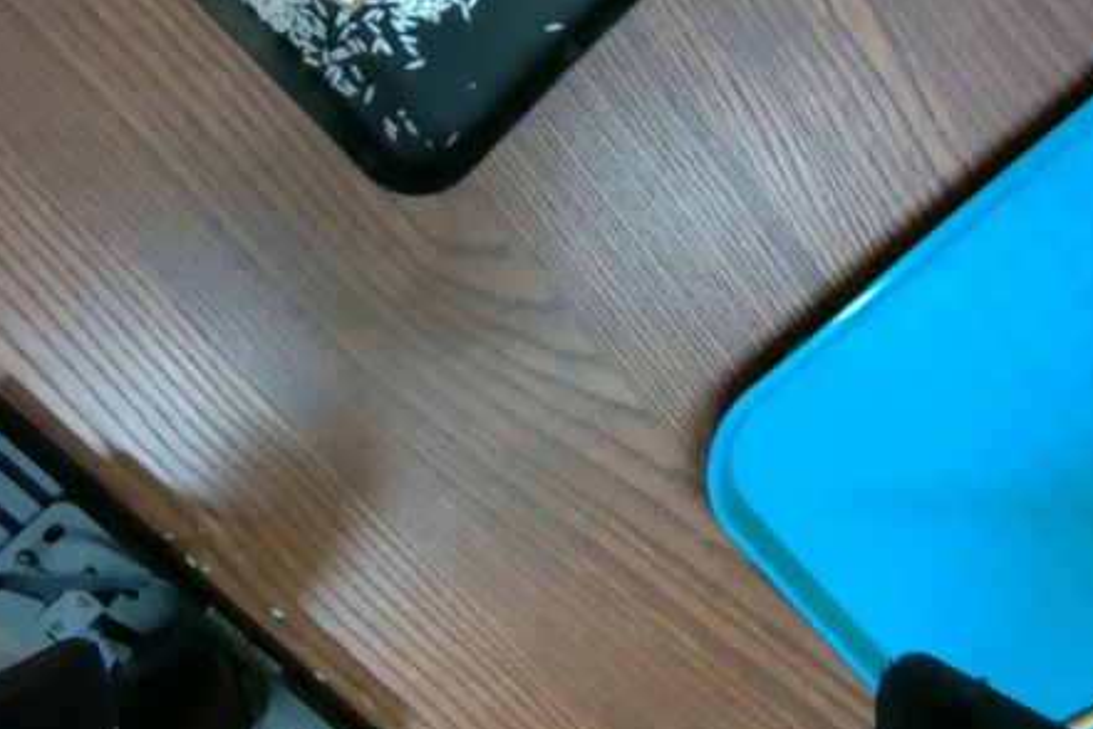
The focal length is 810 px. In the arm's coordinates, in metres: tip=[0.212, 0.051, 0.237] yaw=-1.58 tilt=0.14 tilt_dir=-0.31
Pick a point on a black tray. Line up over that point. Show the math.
Black tray: at (491, 53)
Going straight down, the gripper lands at: (472, 293)
Gap right in the image ≈ 0.007 m
Gap up in the image ≈ 0.091 m
Image right, in the arm's axes = (cos(yaw), sin(yaw)) = (cos(-1.58), sin(-1.58)) = (-0.009, -1.000)
Image up, in the arm's axes = (-sin(yaw), cos(yaw)) = (1.000, -0.009)
Move = gap right * image right + gap up * image up = 0.007 * (-0.009, -1.000) + 0.091 * (1.000, -0.009) = (0.091, -0.008) m
Target = tip + move = (0.212, 0.051) + (0.091, -0.008) = (0.303, 0.043) m
Length of the move = sqrt(0.091^2 + (-0.008)^2) = 0.091 m
Lined up before the move (within 0.02 m)? 0.091 >= 0.02, so no
